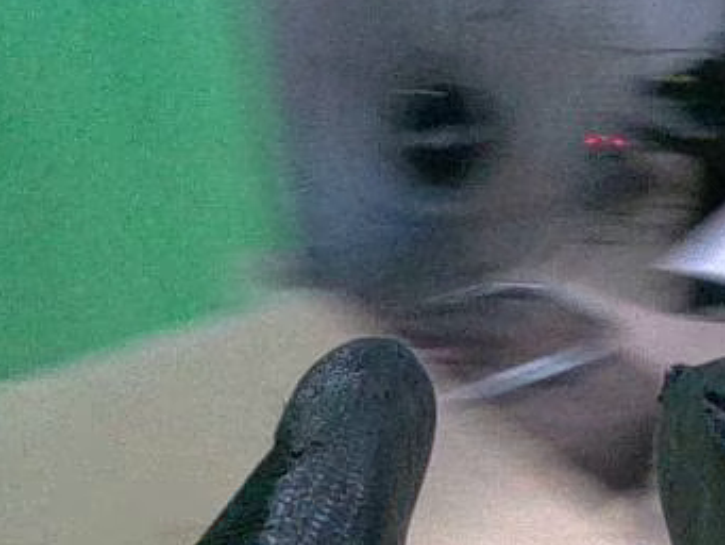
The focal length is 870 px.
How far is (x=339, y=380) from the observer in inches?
3.33

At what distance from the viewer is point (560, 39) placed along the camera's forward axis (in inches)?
32.89

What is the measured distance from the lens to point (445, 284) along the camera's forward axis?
851 mm

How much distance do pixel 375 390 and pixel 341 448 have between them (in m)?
0.011

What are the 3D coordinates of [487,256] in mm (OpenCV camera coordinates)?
(124, -14, 846)

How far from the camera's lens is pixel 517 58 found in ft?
2.707

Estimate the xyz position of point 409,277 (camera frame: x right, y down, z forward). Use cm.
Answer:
(4.6, 0.6, 84.0)

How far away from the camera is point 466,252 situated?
841mm

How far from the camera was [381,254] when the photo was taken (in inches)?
32.76

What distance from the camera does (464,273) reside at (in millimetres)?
855

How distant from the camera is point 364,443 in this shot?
74 mm

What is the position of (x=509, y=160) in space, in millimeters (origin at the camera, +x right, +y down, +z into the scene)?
(142, -107, 834)

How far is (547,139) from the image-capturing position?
0.844 metres
